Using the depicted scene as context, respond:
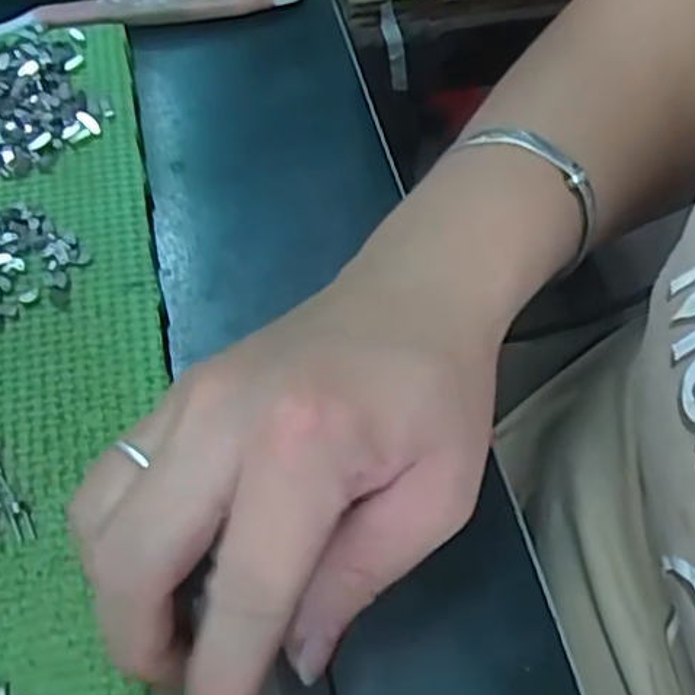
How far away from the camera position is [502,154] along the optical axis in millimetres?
245

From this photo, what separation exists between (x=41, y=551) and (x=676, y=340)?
0.172m

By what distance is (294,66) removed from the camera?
0.345m

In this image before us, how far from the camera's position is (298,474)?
6.73 inches

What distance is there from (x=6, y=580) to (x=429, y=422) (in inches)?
4.79

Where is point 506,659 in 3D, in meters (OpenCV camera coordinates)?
(0.042, 0.082, 0.213)

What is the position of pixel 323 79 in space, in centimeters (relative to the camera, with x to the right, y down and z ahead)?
(-1.0, -11.0, 34.0)

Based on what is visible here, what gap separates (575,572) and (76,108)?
24.2 cm

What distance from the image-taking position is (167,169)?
313mm

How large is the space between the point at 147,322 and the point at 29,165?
0.281 ft

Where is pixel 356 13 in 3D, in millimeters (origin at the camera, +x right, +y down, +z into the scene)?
(5, -158, 392)

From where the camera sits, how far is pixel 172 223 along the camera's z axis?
298 mm

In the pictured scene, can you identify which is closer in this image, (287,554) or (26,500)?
(287,554)

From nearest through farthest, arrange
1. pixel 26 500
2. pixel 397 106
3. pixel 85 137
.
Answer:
pixel 26 500, pixel 85 137, pixel 397 106

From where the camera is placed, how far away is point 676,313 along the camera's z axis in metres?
0.194

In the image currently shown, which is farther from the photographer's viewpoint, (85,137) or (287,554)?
(85,137)

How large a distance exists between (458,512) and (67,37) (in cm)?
25.7

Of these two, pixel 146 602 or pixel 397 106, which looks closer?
pixel 146 602

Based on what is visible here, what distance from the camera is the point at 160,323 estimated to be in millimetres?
264

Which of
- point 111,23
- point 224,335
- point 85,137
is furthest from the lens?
point 111,23

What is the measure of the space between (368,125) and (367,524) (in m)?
0.182

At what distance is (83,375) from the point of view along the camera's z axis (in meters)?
0.253

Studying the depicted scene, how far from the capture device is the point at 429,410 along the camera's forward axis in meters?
0.189
